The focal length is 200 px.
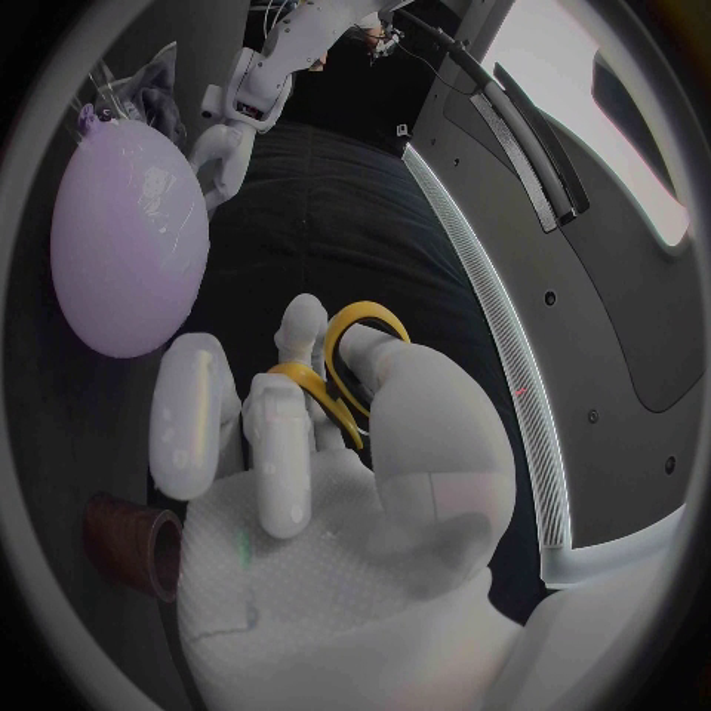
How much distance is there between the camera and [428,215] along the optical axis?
1.679 meters

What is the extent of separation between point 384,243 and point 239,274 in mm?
874

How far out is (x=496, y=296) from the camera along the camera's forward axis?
3.941ft

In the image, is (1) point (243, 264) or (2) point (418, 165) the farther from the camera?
(2) point (418, 165)

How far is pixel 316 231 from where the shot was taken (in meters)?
1.014

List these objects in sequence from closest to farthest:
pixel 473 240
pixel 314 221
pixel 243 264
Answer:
pixel 243 264, pixel 314 221, pixel 473 240

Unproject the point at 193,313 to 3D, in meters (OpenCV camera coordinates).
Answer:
(-0.596, -0.125, 0.618)

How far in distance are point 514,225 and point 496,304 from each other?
0.487 meters

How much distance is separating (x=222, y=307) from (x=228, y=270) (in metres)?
0.161

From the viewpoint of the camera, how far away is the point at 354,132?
2014mm

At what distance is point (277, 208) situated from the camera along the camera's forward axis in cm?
99.3

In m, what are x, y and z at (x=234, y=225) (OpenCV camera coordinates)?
(-0.588, -0.526, 0.843)

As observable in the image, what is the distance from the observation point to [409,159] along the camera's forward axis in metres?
2.108

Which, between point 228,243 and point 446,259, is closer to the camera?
point 228,243

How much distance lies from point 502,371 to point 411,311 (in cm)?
80.8

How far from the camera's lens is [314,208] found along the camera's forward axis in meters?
1.100

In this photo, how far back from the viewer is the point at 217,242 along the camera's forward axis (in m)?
0.771
